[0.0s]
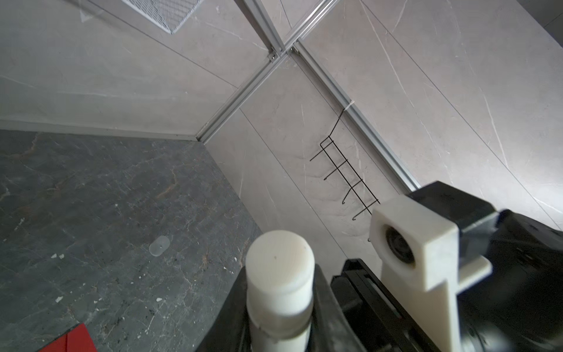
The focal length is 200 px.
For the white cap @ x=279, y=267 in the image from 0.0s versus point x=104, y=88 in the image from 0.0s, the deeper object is point x=104, y=88 in the image from 0.0s.
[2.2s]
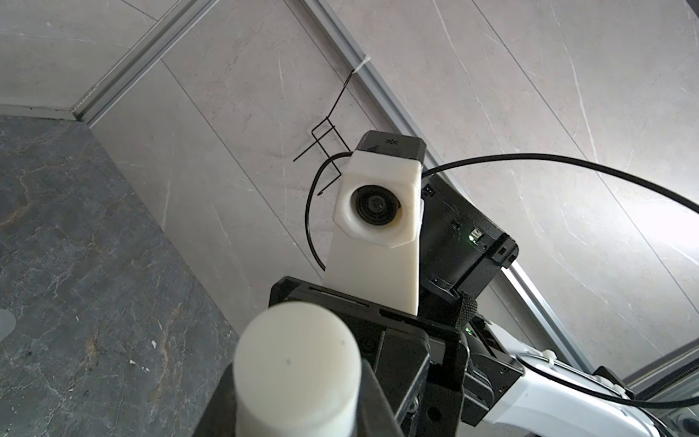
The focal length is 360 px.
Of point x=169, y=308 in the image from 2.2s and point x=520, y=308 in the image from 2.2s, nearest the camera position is point x=169, y=308 in the image from 2.2s.
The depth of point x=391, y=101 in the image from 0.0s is 604 mm.
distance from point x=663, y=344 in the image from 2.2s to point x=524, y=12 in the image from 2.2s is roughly 604 mm
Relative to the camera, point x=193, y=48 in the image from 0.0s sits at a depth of 456 mm.
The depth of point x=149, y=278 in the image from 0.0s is 335 mm.
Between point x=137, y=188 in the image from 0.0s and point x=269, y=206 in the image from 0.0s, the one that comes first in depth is point x=137, y=188 in the image from 0.0s.
